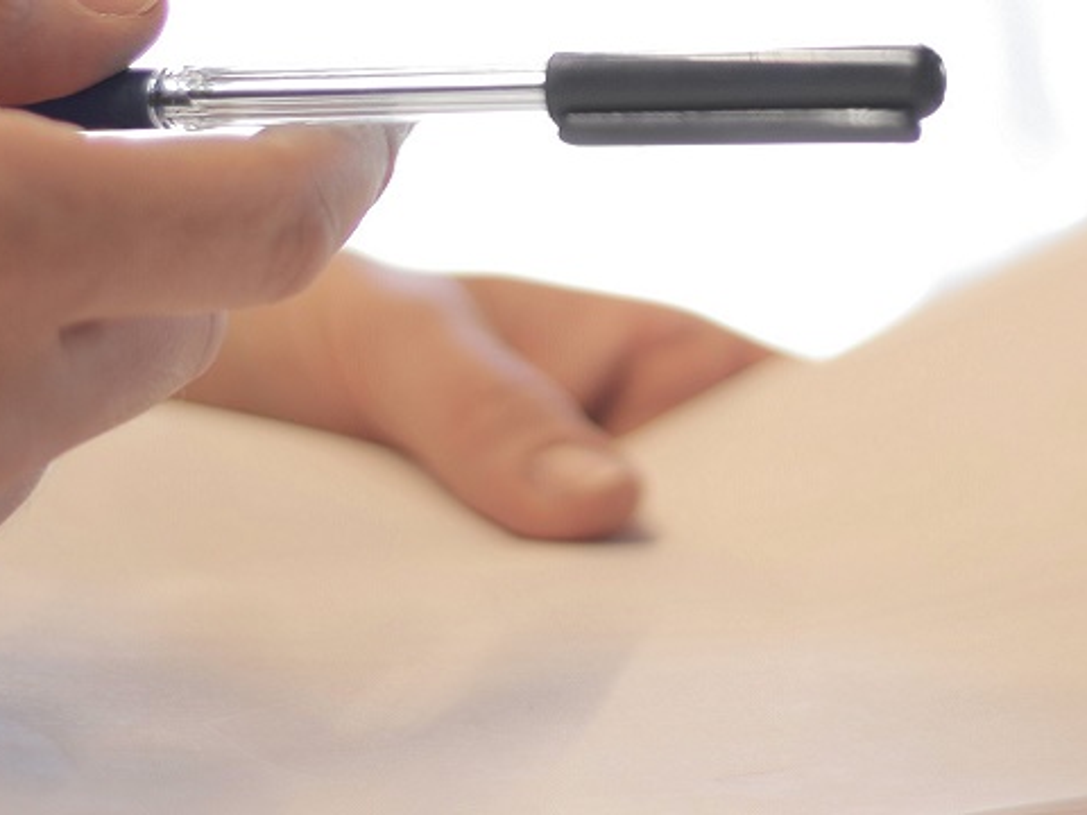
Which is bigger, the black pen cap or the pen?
the pen
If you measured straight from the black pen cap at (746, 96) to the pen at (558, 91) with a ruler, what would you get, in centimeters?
2.8 cm
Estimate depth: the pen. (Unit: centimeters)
40.5 cm
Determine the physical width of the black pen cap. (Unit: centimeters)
1.3 cm
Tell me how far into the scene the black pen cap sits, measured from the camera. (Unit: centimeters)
39.8 cm
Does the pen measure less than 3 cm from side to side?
yes
